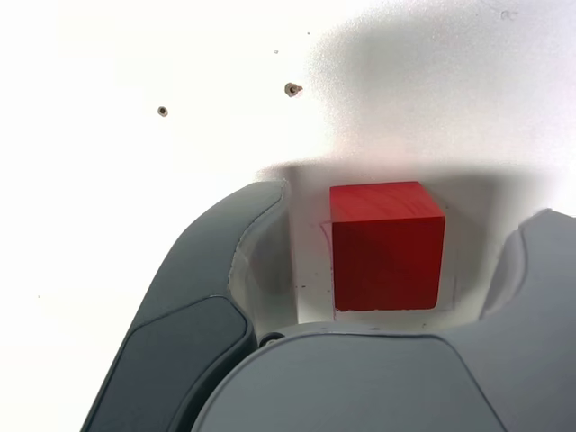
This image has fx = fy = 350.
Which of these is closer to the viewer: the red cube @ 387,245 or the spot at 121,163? The red cube @ 387,245.
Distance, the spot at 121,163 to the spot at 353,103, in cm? 10.9 cm.
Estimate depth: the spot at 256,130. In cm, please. 15.3 cm.
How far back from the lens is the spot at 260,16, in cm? 13.4 cm.
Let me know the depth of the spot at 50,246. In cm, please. 18.8 cm.
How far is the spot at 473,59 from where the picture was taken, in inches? 5.3 in.
